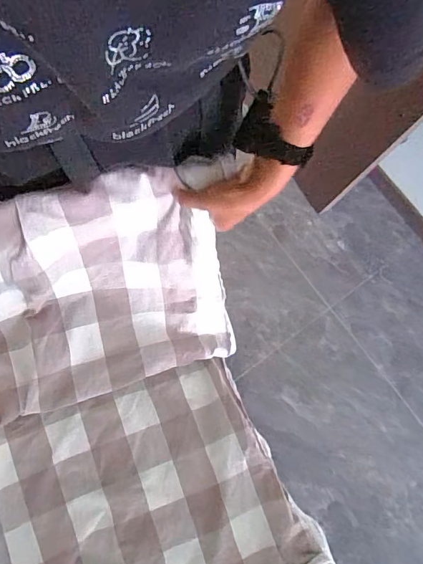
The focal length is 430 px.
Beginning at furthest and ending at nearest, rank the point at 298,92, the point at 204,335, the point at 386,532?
the point at 386,532, the point at 204,335, the point at 298,92

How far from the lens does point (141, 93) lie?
0.896ft

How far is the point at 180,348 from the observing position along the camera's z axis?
73.6cm

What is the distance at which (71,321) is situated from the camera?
682 mm

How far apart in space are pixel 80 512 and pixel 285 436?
0.768m

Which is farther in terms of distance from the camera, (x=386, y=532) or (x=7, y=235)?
(x=386, y=532)

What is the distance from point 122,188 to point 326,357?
1.034 metres

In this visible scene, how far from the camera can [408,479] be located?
132.1 cm

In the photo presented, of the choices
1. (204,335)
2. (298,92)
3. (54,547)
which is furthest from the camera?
(204,335)

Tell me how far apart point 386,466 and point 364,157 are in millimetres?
884

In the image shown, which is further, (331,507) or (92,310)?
(331,507)

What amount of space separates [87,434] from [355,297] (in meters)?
1.047

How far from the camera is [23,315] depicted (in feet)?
2.172

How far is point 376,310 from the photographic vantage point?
1473 millimetres

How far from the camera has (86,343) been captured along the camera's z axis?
0.687 m

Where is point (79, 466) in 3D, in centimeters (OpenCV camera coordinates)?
(-20.4, 28.3, 65.0)

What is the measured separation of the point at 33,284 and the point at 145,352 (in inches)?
8.72

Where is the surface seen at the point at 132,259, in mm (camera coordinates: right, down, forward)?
(-121, -34, 637)

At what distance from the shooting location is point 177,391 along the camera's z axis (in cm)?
73.3

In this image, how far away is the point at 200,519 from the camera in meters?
0.669

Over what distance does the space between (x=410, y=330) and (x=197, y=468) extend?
103.8 centimetres

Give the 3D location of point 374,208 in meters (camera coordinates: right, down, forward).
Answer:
(0.543, -0.247, 1.539)

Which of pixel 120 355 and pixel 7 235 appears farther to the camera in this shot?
pixel 120 355
